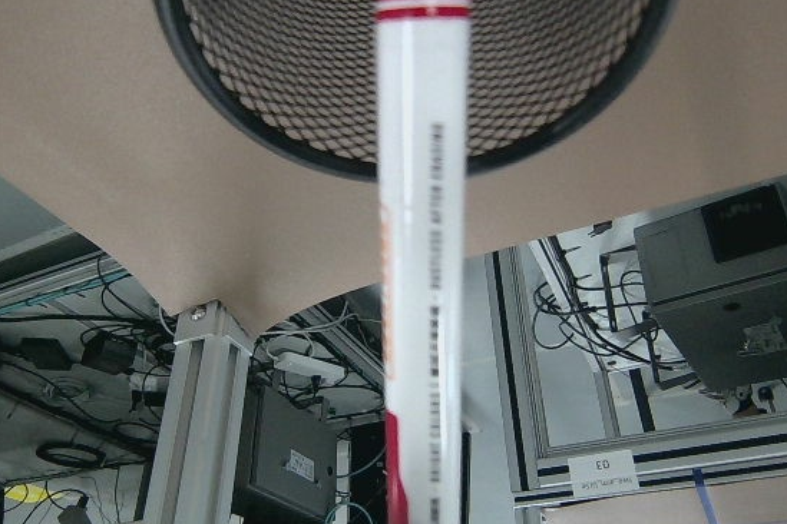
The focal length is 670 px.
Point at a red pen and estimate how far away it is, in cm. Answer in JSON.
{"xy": [422, 277], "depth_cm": 10.8}
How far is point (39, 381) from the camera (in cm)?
217.0
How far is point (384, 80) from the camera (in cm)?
10.0
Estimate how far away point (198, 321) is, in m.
0.374
